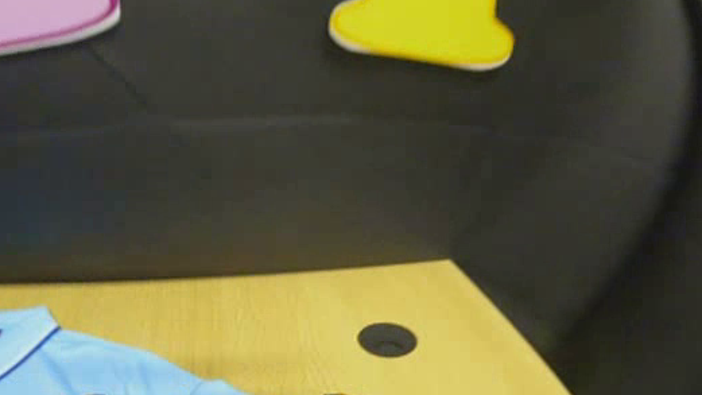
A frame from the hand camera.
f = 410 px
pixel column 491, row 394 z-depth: 32.8 centimeters
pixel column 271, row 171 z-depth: 37.1 centimeters
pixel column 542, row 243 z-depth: 51.4 centimeters
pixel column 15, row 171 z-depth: 26.6 centimeters
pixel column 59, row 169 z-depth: 28.5 centimeters
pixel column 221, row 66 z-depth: 28.5 centimeters
